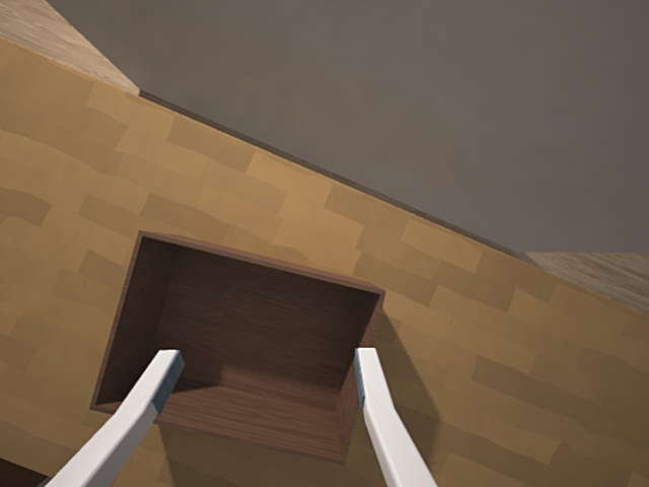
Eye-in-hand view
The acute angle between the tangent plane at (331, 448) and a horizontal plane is 90°.
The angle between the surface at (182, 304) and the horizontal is 0°.
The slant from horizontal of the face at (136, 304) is 90°.
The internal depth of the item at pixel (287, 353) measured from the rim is 0.095 m.
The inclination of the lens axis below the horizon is 87°.
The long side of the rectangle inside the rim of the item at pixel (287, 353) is 0.294 m.
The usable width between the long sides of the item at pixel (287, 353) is 0.202 m.
